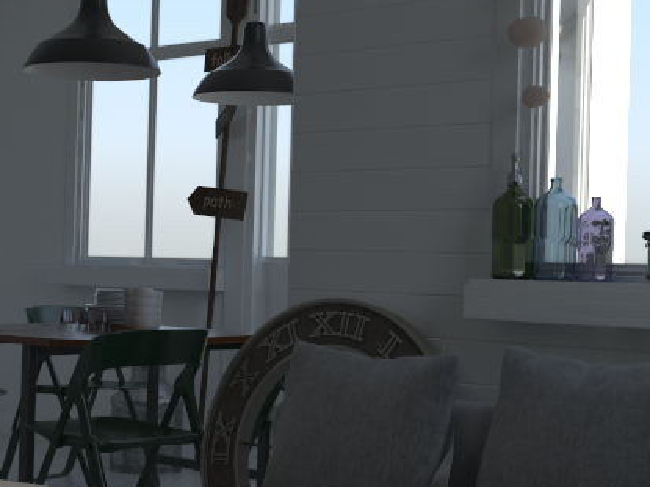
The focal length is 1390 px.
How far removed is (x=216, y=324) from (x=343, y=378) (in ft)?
14.0

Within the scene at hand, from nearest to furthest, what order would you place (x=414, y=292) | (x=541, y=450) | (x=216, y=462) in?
1. (x=541, y=450)
2. (x=414, y=292)
3. (x=216, y=462)

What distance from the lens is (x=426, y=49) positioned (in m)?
4.99

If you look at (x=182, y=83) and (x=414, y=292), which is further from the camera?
(x=182, y=83)

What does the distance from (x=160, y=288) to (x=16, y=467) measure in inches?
56.8

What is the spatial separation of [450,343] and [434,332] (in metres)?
0.07

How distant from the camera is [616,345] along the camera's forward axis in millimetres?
4532

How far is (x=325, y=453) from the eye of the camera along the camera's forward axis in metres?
4.33

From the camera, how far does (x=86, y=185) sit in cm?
946

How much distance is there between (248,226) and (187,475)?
1555 mm

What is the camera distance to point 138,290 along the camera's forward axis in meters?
6.22

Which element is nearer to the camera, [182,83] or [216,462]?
[216,462]

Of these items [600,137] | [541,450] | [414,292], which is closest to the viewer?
[541,450]

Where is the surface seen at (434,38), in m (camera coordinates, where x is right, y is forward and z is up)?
(0.38, 4.97, 0.72)

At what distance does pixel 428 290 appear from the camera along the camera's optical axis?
16.3ft

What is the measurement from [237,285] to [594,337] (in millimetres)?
4194

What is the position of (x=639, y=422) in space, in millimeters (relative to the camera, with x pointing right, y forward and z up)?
(845, 3911, -485)

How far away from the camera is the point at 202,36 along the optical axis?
8.88m

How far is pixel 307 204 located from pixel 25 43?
5153mm

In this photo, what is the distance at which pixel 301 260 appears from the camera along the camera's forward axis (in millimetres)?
5288

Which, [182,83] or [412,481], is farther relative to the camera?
[182,83]

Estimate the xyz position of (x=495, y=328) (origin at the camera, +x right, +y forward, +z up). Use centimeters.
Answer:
(57, 479, -29)

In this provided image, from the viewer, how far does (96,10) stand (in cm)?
637
